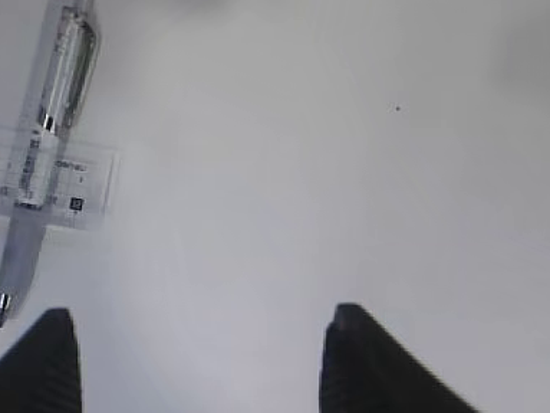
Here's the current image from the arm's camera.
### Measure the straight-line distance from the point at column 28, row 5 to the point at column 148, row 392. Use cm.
17.7 centimetres.

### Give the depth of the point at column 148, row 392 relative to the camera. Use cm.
31.7 centimetres.

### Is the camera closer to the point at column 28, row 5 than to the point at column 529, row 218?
Yes.

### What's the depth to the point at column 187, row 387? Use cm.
32.0 centimetres.

